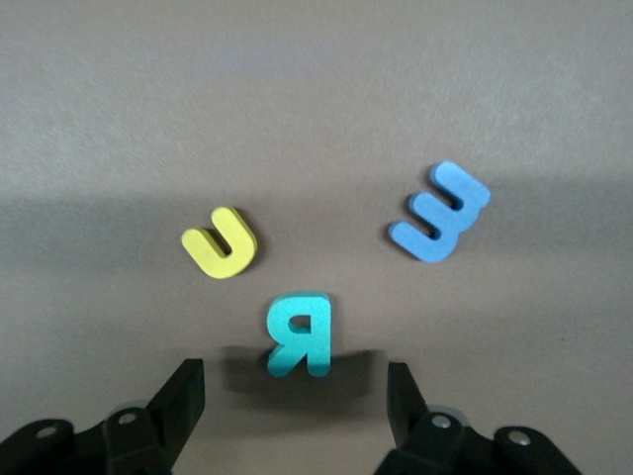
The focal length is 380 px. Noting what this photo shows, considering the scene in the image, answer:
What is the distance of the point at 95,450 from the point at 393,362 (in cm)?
10.3

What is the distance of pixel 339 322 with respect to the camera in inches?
6.34

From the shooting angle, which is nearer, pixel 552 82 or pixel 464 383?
pixel 552 82

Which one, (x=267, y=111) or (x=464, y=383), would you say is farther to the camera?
(x=464, y=383)

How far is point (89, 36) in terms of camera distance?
14.0cm

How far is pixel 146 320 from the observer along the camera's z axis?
0.524ft

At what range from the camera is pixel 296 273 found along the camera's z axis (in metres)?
0.157

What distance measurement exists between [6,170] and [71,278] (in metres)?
0.048

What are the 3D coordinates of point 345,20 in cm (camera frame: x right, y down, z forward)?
(1.0, -8.2, 14.1)

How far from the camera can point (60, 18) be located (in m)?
0.139

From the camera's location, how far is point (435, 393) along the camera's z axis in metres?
0.167

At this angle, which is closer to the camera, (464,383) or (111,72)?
(111,72)

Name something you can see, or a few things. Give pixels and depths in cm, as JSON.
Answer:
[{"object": "teal letter", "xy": [299, 334], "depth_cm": 15.4}, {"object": "yellow letter", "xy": [232, 260], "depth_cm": 14.8}, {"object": "blue letter", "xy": [440, 211], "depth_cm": 14.6}]

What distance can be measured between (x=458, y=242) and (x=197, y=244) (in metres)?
0.104

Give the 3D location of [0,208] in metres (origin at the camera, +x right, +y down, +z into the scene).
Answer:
(-0.127, -0.013, 0.151)

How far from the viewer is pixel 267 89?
144 millimetres

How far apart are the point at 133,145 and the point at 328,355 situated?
0.371 feet

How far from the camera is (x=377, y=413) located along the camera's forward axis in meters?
0.169
